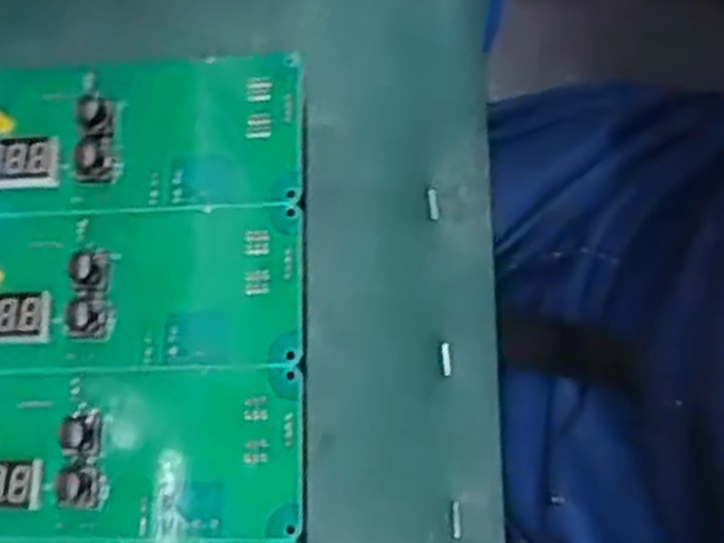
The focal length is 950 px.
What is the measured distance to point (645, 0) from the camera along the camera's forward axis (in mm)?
1114

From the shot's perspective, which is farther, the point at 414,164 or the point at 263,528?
the point at 414,164

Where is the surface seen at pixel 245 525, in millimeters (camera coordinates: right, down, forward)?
(-33, 73, 269)

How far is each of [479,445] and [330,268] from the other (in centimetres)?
7.3

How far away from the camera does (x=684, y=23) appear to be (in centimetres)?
108.9

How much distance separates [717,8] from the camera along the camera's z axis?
1.107m

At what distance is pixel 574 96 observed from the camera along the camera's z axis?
519 millimetres

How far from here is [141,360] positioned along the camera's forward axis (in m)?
0.283

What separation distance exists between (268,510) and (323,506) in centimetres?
2.6

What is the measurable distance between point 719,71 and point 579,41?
0.494 ft

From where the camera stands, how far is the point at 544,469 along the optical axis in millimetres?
437

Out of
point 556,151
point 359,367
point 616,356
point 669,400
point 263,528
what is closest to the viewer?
point 263,528

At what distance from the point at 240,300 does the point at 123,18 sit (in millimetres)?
113

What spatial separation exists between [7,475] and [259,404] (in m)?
0.076

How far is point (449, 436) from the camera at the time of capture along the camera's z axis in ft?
0.981

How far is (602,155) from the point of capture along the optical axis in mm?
491

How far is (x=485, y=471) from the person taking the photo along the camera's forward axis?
296 mm

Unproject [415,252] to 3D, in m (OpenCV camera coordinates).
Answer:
(0.017, -0.006, 0.312)

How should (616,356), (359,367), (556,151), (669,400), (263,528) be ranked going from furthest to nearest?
1. (556,151)
2. (616,356)
3. (669,400)
4. (359,367)
5. (263,528)

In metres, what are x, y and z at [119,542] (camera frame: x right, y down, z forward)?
(-0.070, 0.079, 0.270)

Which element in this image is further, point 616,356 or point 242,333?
point 616,356

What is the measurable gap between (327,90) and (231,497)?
0.139 meters

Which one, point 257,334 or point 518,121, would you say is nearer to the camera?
point 257,334
